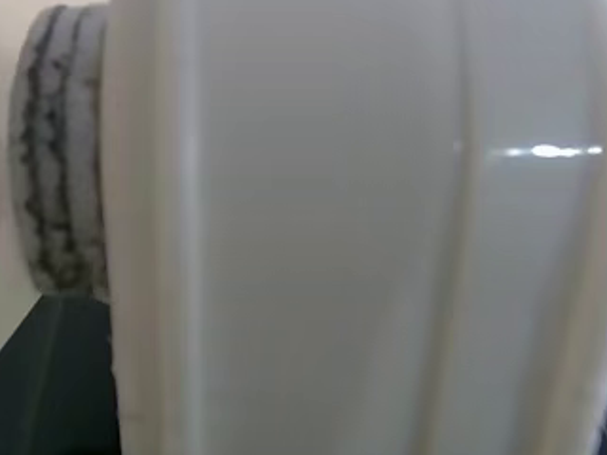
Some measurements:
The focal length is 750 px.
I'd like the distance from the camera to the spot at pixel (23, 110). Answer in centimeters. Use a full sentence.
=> Relative to the camera, the spot at pixel (23, 110) sits at a depth of 5.9 cm.
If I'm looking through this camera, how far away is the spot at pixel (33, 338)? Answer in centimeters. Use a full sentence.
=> Seen from the camera, the spot at pixel (33, 338) lies at a depth of 6.8 cm.
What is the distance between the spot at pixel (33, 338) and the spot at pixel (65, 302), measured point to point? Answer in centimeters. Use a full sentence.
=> The straight-line distance between the spot at pixel (33, 338) and the spot at pixel (65, 302) is 0.5 cm.
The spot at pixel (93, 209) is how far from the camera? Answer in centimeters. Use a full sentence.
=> The spot at pixel (93, 209) has a depth from the camera of 6.0 cm.
